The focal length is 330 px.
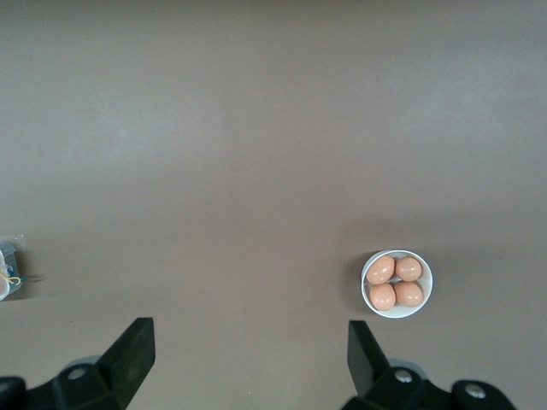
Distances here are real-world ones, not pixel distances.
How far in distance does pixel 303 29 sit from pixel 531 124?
1.359ft

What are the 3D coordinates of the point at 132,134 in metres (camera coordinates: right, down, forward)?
(-0.243, -0.122, 0.557)

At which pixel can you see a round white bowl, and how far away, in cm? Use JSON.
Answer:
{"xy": [397, 284], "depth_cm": 56.9}

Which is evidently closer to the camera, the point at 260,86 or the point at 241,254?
the point at 260,86

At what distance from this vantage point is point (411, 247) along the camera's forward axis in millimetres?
584

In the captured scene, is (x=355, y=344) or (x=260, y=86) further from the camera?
(x=260, y=86)

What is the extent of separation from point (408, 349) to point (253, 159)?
0.45 meters

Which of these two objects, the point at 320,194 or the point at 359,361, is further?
the point at 320,194

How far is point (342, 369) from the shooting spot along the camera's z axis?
0.62m

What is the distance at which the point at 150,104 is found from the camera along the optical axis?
550mm

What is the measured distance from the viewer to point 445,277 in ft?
1.94

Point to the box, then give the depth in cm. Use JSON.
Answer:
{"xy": [7, 271], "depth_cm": 55.7}

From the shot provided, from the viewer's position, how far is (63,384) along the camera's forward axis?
10.0cm

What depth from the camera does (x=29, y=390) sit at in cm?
10.3

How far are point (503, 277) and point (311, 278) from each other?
348 millimetres

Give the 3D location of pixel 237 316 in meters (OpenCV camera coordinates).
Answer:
(-0.070, 0.201, 0.603)

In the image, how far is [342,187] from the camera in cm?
57.0

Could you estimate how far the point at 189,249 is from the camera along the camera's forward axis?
0.59 m

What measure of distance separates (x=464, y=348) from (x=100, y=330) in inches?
26.66
